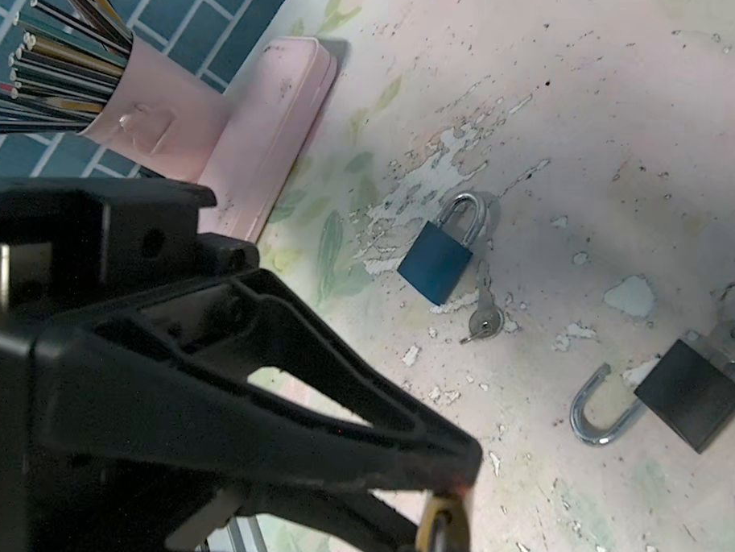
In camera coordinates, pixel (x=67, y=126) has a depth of 18.2 in.
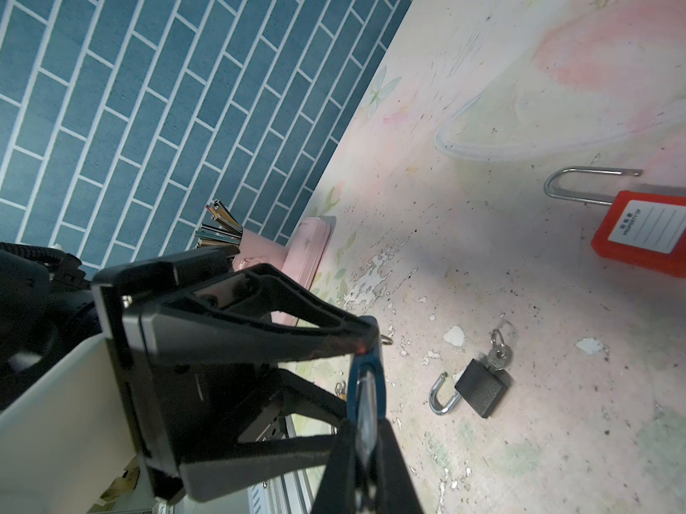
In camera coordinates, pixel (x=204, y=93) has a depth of 22.9 in.
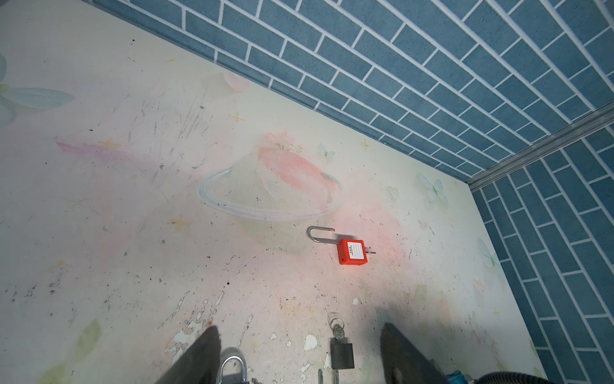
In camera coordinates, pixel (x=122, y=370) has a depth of 8.2 in.
